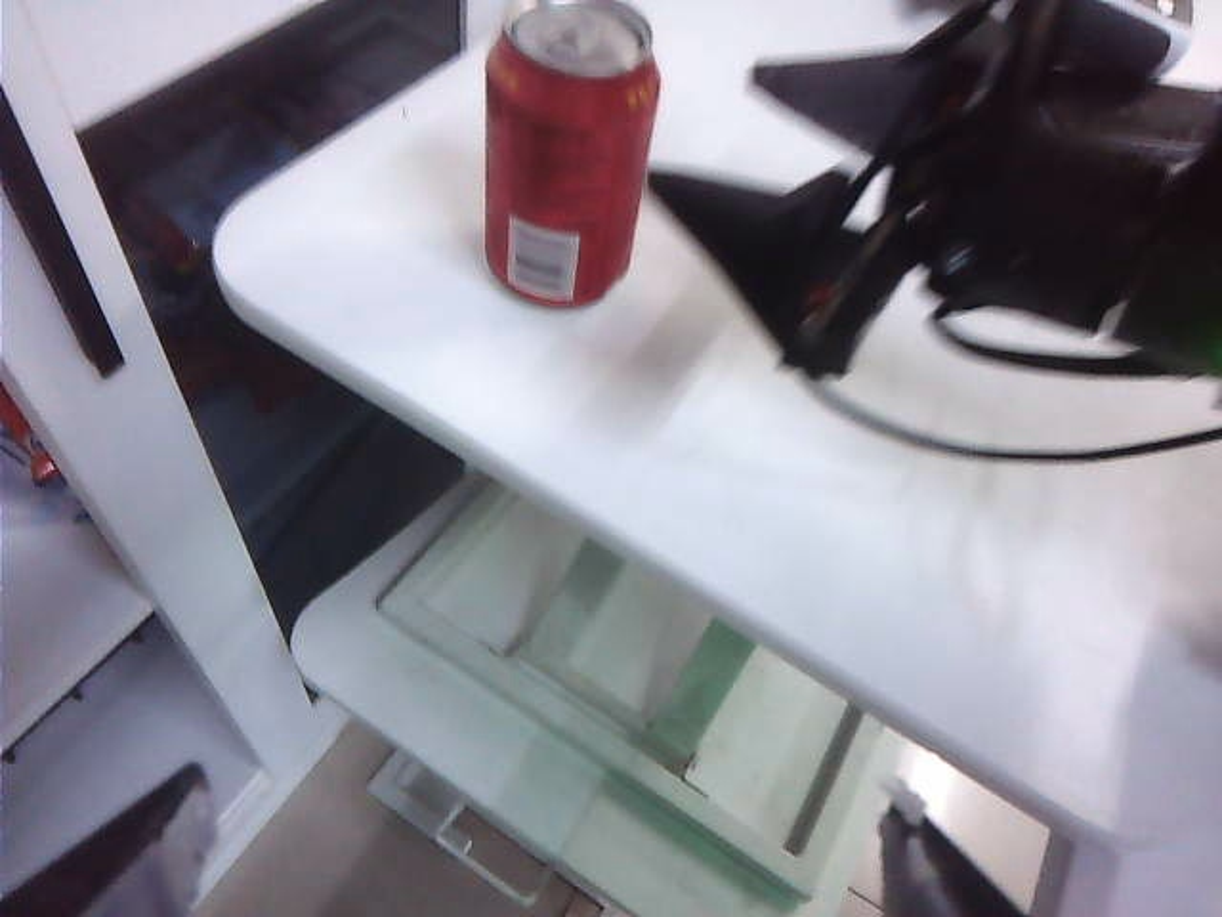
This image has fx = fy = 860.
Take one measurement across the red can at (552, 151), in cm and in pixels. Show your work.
True span ≈ 6.0 cm
Edge pixels: (488, 151), (646, 153)
Span in the image = sqrt((646 - 488)^2 + (153 - 151)^2) = 158 px
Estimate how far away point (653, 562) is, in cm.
32.6
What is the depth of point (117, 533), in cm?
49.4
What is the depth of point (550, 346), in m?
0.374
